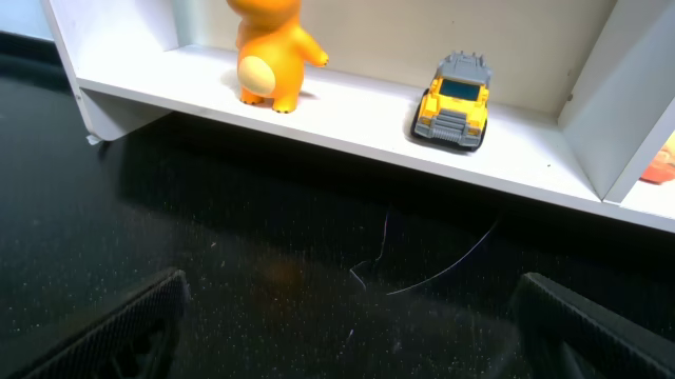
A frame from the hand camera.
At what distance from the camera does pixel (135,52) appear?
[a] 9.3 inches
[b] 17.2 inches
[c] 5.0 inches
b
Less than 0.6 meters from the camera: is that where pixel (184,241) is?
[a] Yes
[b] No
a
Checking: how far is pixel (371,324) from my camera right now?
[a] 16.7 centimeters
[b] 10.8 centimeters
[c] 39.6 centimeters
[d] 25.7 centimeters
d
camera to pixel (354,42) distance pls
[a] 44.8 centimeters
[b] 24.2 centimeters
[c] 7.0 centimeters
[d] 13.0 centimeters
a
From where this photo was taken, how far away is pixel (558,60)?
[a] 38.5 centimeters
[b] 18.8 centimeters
a
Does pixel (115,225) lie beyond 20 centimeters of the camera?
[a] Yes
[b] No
a
